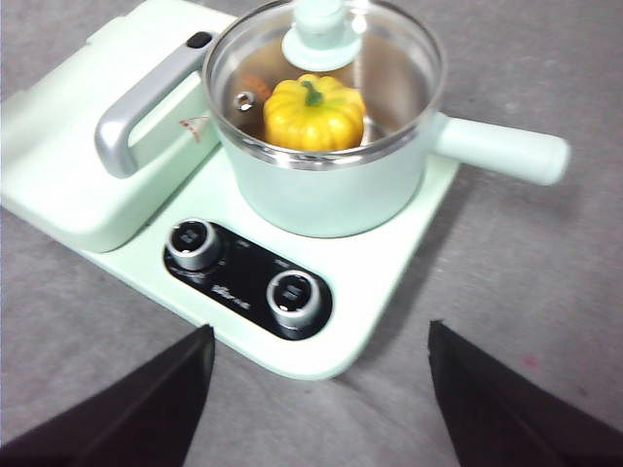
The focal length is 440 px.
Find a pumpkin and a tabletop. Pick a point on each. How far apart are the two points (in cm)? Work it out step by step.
Pumpkin: pixel (314, 111), depth ≈ 32.1 cm
Tabletop: pixel (546, 292), depth ≈ 35.3 cm
Offset across the image ≈ 23.0 cm
Depth offset = 35.3 - 32.1 = 3.2 cm
Straight-line distance = sqrt(offset across the image^2 + depth offset^2) = sqrt(23.0^2 + 3.2^2) = 23.2 cm
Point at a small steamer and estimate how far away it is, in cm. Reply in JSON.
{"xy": [331, 189], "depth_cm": 27.4}
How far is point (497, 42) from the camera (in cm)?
52.1
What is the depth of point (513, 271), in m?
0.363
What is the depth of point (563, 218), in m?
0.388
